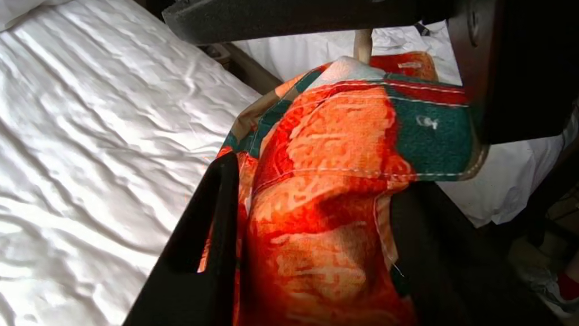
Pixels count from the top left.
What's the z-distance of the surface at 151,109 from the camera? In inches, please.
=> 25.7
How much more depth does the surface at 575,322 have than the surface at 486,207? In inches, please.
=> 7.5
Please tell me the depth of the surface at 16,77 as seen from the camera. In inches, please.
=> 24.9
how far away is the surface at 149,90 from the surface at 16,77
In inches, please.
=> 9.1
